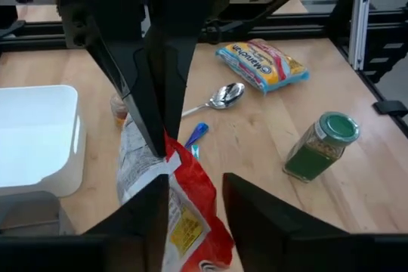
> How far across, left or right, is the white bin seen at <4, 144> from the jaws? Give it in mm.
266 millimetres left
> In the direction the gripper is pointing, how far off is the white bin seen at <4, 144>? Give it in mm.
248 millimetres
